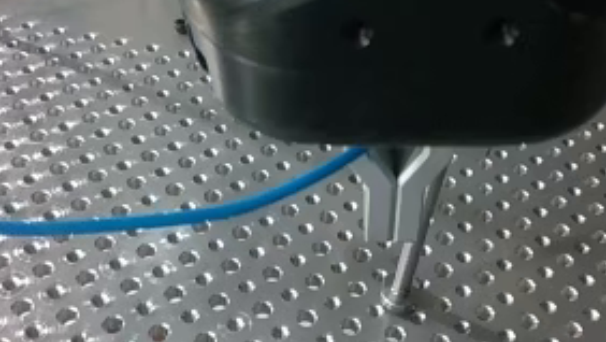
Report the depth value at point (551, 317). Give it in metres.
0.299m
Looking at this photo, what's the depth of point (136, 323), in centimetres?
28.8cm
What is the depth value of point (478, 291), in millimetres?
308mm
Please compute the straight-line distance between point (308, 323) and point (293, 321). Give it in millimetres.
10mm
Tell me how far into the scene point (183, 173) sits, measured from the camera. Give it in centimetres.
35.0cm
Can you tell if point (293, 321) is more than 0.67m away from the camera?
No
